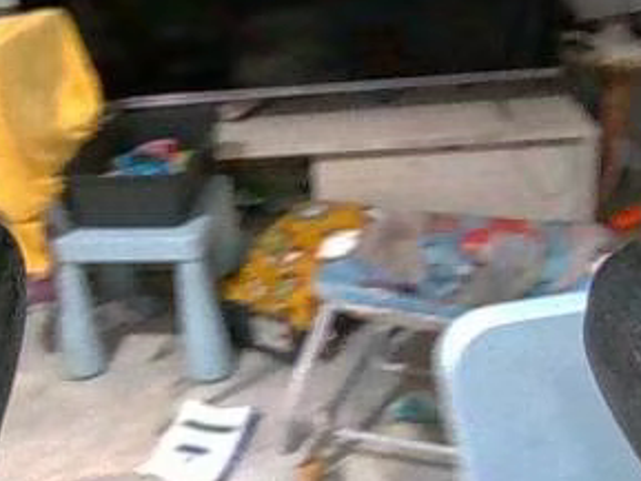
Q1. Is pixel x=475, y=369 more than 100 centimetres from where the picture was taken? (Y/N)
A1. N

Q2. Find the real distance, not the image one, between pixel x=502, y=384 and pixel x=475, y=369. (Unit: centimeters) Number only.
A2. 2.0

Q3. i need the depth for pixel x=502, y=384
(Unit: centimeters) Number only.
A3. 56.8

